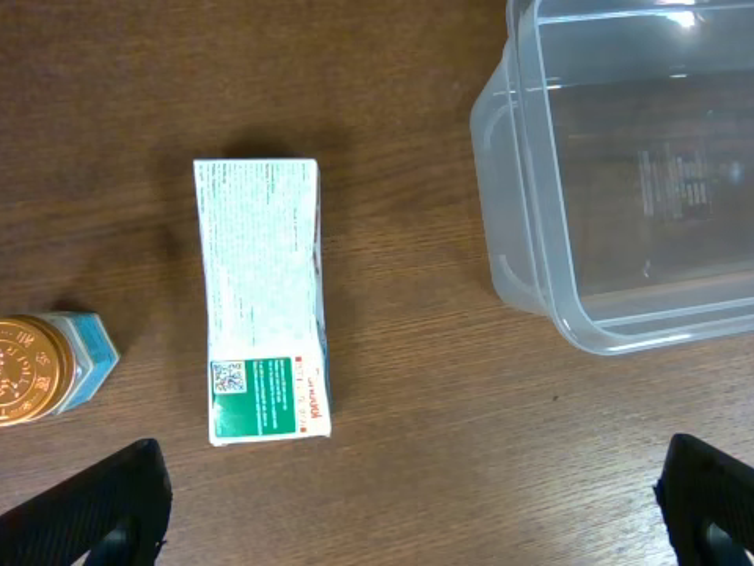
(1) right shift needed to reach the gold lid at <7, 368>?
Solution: no
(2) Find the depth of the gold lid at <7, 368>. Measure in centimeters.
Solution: 17.8 cm
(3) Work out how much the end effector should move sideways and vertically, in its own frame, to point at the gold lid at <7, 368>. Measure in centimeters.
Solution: left 14.5 cm, then down 3.3 cm
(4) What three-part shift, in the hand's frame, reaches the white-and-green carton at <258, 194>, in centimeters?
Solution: left 6.7 cm, then up 1.2 cm, then forward 13.7 cm
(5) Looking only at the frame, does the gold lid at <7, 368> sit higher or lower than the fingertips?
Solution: higher
